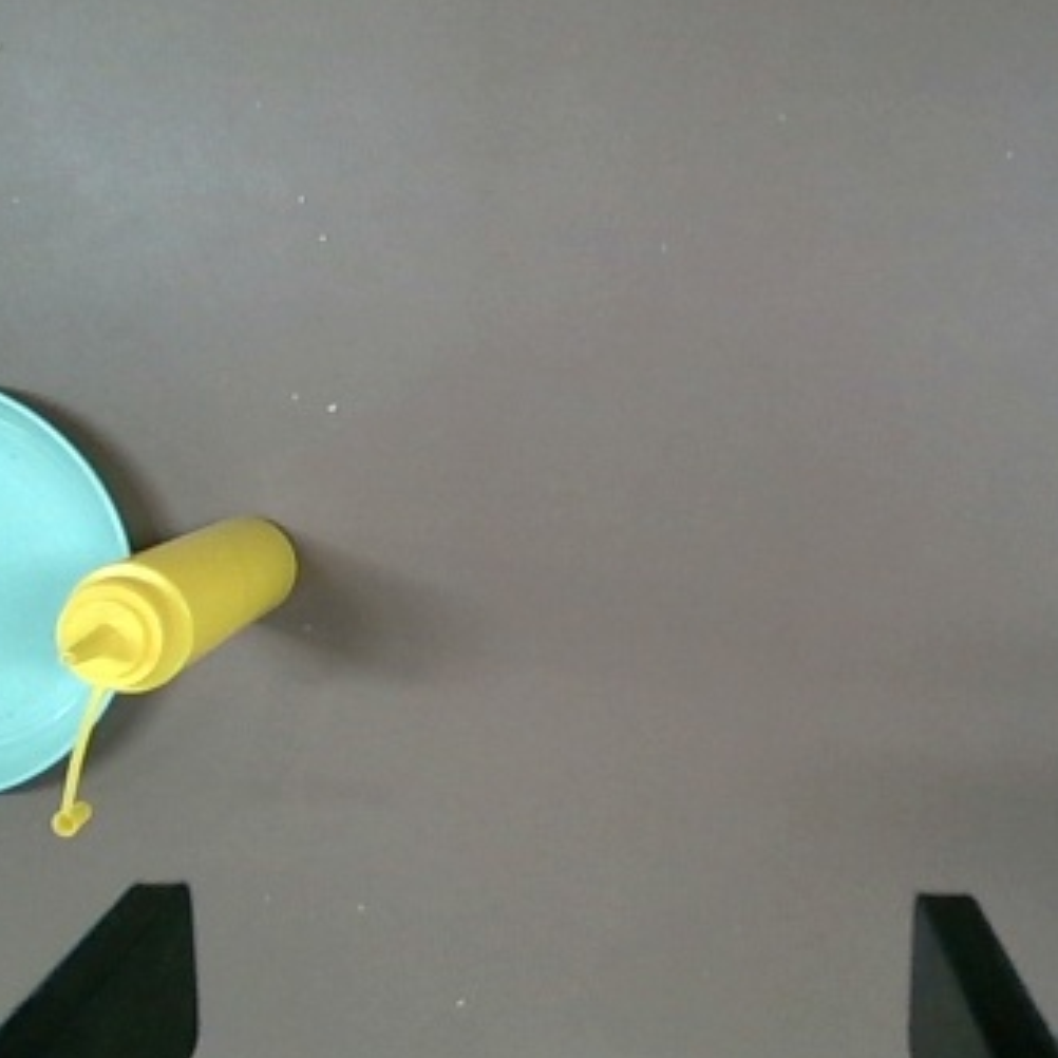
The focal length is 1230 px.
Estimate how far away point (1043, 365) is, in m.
0.556
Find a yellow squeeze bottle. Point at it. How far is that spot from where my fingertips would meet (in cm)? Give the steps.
Where the fingertips would meet: at (563, 920), depth ≈ 16.4 cm
Yellow squeeze bottle: at (163, 609), depth ≈ 44.1 cm
Ahead = object depth − fingertip depth = 44.1 − 16.4 = 27.7 cm
Right of the fingertips ≈ -16.3 cm
Down from the fingertips ≈ -1.1 cm
Distance = √(ahead² + right² + down²) = √(27.7² + (-16.3)² + (-1.1)²) = 32.2 cm
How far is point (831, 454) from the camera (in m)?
0.562
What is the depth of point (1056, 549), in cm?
56.4
